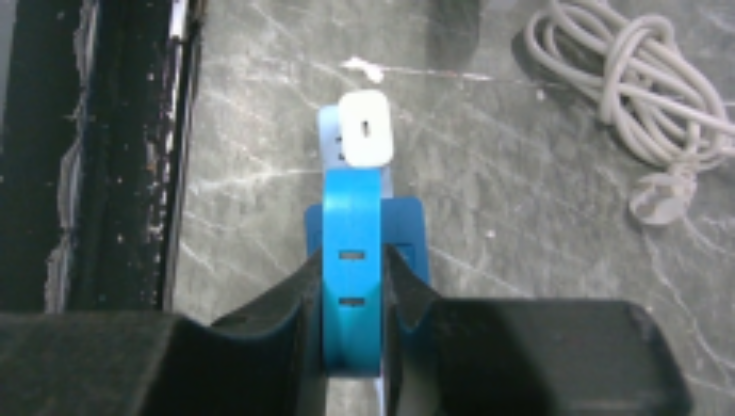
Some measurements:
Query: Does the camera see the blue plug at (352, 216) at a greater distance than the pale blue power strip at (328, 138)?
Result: no
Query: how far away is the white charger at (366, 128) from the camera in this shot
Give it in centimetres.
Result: 20.6 cm
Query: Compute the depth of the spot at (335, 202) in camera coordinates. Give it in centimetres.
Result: 11.1 cm
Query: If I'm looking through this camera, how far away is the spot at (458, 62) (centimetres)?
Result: 28.2 cm
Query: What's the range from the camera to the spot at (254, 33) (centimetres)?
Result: 27.7 cm
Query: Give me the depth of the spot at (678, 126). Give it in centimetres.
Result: 27.6 cm
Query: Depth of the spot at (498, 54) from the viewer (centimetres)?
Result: 28.3 cm
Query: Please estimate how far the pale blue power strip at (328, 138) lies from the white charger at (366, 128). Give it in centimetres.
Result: 4.9 cm
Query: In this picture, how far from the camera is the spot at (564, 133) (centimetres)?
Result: 28.2 cm
